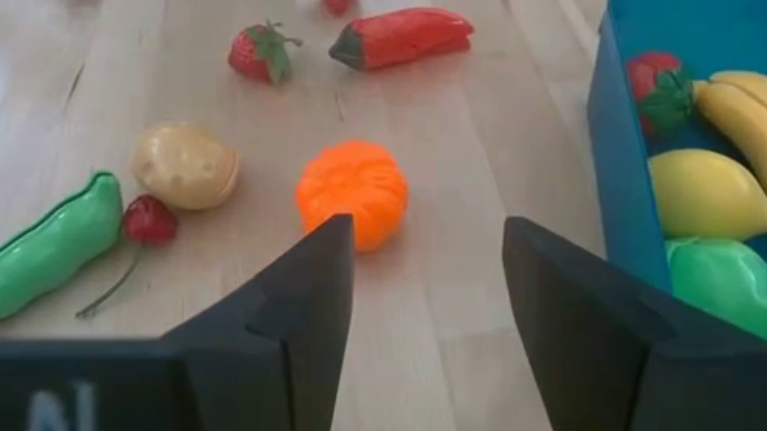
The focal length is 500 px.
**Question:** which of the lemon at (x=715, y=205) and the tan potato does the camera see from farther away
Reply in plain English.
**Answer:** The tan potato lies farther out.

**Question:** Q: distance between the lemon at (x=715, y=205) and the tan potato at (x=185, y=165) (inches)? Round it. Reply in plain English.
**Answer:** Around 9 inches, point to point.

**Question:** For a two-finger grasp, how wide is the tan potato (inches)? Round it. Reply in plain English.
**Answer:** Best guess: 2 inches.

